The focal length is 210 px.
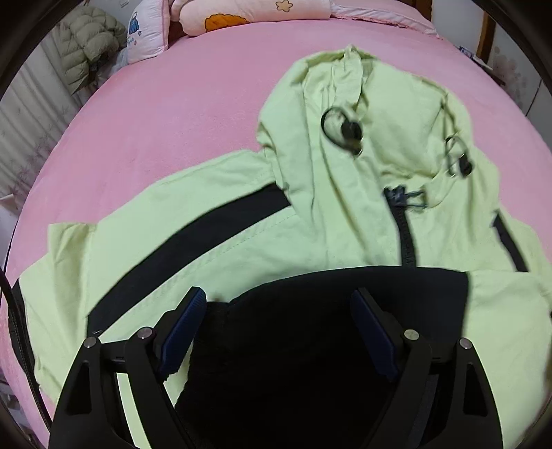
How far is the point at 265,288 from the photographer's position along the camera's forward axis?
0.380 feet

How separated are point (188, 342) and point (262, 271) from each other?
59 mm

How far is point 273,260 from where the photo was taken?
0.414 feet

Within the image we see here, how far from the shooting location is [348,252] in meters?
0.122

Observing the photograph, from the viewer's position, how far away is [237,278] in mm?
124

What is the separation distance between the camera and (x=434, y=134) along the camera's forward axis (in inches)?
5.13

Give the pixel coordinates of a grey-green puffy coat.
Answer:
(90, 48)

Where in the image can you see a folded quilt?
[248,13]

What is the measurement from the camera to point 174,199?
15.4 centimetres

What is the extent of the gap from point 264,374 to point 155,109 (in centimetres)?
37.4

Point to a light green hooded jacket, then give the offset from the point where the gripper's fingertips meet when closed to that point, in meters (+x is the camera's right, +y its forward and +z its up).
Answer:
(241, 214), offset (-0.022, 0.009, 0.047)

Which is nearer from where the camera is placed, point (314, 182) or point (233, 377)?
point (233, 377)

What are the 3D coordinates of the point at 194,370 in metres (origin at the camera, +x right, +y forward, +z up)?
(-0.046, 0.098, -0.079)

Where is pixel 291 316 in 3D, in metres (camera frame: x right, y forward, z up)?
(0.009, 0.106, -0.043)

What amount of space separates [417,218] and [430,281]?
0.156ft

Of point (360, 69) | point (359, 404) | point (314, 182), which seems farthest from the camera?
point (360, 69)

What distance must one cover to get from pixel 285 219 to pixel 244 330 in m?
0.071

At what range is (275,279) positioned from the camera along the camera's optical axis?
0.122 metres

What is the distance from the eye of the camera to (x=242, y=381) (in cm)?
9.3

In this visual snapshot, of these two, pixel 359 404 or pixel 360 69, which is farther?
pixel 360 69

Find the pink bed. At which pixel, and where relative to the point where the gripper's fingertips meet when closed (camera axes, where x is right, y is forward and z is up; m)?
(155, 121), offset (-0.173, 0.111, 0.198)
